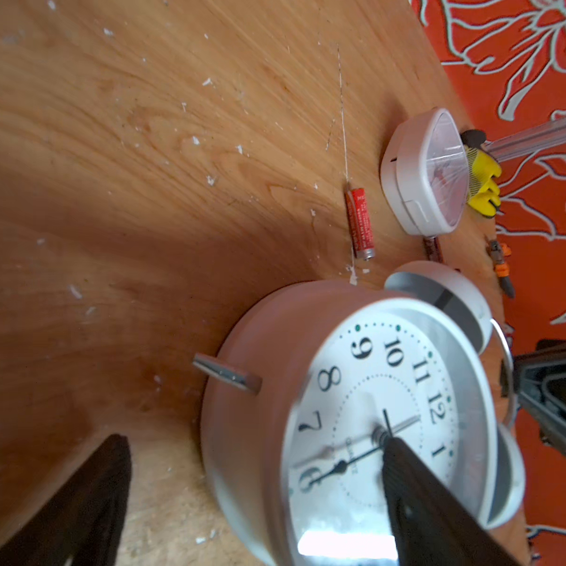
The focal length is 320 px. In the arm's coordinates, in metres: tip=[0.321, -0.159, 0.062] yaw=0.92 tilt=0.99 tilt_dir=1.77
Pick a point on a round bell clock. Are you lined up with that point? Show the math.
Round bell clock: pixel (342, 362)
Going straight down, the gripper lands at: (265, 453)
Offset right in the picture ≈ 0.032 m
Offset up in the picture ≈ 0.023 m
Picture right, in the arm's axes = (cos(yaw), sin(yaw)) = (cos(0.92), sin(0.92)) = (0.606, 0.796)
Picture up, in the arm's axes = (-sin(yaw), cos(yaw)) = (-0.796, 0.606)
Move = offset right × picture right + offset up × picture up = 0.032 × (0.606, 0.796) + 0.023 × (-0.796, 0.606) = (0.001, 0.039) m
Goal = tip + move = (0.321, -0.159) + (0.001, 0.039) = (0.322, -0.120) m
Distance to move = √(0.001² + 0.039²) = 0.039 m
Lined up (within 0.02 m)? 0.039 ≥ 0.02, so no
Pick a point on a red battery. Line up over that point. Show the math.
Red battery: pixel (355, 195)
Going straight down, the gripper lands at: (265, 453)
Offset right in the picture ≈ 0.124 m
Offset up in the picture ≈ 0.128 m
Picture right, in the arm's axes = (cos(yaw), sin(yaw)) = (cos(0.92), sin(0.92)) = (0.606, 0.796)
Picture up, in the arm's axes = (-sin(yaw), cos(yaw)) = (-0.796, 0.606)
Move = offset right × picture right + offset up × picture up = 0.124 × (0.606, 0.796) + 0.128 × (-0.796, 0.606) = (-0.027, 0.176) m
Goal = tip + move = (0.321, -0.159) + (-0.027, 0.176) = (0.294, 0.017) m
Distance to move = √((-0.027)² + 0.176²) = 0.178 m
Lined up before the move (within 0.02 m)? 0.178 ≥ 0.02, so no
